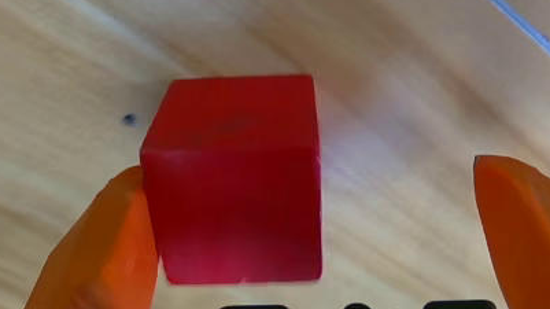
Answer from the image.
The span of the red cube from edge to edge is 1.5 inches.
The distance between the lens and the red cube is 4.6 inches.
